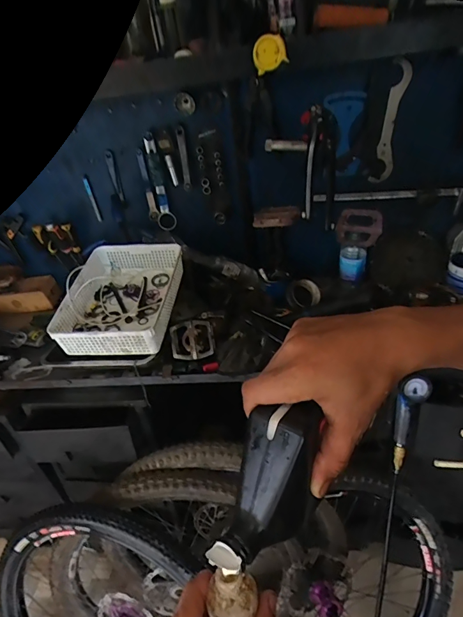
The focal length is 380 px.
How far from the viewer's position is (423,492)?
105.0 cm

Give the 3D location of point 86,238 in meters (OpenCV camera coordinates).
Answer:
(-0.452, -0.218, 1.190)

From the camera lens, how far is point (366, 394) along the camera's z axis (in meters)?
0.284

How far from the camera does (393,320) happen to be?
1.013ft

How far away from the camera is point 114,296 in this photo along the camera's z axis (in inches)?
39.90

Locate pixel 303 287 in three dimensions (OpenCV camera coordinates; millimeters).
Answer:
(204, -60, 1071)

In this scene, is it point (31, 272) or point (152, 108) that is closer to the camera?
point (152, 108)

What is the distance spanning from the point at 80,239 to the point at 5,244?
0.234 m

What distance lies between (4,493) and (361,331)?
1448 millimetres

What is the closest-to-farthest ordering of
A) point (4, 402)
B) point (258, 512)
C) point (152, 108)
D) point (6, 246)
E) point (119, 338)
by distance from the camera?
1. point (258, 512)
2. point (119, 338)
3. point (152, 108)
4. point (4, 402)
5. point (6, 246)

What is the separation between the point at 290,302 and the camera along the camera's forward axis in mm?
1024

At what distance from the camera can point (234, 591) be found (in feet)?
0.892

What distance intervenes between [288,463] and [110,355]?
0.665 metres

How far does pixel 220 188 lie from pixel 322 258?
1.146 feet

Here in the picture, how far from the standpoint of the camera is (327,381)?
279 millimetres

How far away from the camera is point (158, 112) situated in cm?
96.0

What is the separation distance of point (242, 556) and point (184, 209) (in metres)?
0.949

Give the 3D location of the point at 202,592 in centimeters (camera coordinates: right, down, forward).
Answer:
(-2.1, 20.8, 27.9)

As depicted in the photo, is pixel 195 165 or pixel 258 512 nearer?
pixel 258 512

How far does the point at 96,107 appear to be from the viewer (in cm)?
98.2

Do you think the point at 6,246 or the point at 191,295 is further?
the point at 6,246

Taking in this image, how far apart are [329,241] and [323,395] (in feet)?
2.678

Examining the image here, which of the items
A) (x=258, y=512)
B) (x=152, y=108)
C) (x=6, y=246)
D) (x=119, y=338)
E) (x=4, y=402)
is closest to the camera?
(x=258, y=512)
